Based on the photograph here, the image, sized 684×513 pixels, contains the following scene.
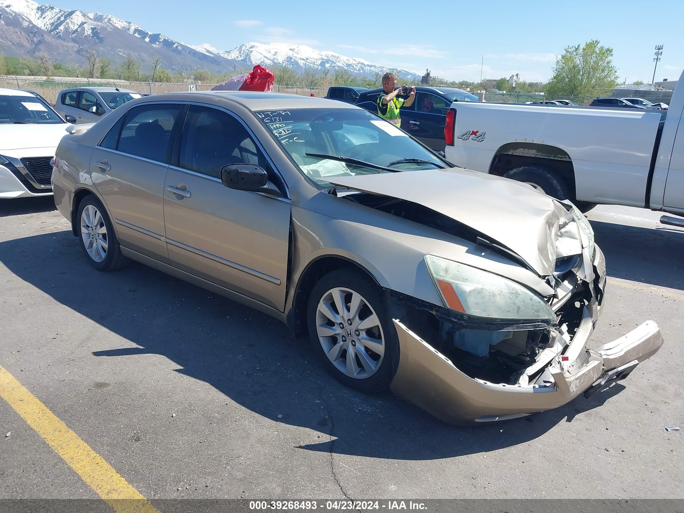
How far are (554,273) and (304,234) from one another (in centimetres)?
152

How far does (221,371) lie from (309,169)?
1492 mm

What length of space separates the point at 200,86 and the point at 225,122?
109 feet

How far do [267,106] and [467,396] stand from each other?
8.50ft

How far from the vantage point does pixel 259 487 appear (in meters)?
2.46

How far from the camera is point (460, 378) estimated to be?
2592 mm

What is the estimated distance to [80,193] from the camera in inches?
203

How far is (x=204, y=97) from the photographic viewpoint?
4168 mm

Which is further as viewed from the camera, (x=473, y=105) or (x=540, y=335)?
(x=473, y=105)

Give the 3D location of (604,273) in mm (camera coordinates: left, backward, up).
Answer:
(-1818, -3596, -121)

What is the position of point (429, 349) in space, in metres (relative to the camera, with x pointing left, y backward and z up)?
(-0.45, -2.64, -0.47)

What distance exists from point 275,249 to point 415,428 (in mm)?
1414

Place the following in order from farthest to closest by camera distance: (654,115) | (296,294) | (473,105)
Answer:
(473,105), (654,115), (296,294)

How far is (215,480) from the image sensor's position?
2.50 m

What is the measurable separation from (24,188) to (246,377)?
5.63m

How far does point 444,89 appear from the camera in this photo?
14.3 m

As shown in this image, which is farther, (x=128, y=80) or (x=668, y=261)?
(x=128, y=80)

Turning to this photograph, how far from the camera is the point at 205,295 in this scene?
471 cm

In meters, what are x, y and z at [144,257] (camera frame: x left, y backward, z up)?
(1.74, -4.56, -0.01)

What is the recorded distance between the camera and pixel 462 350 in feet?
9.28

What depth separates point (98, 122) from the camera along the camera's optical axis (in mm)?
5023

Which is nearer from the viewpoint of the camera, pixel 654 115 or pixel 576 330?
pixel 576 330

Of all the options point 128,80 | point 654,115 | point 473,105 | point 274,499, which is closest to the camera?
point 274,499
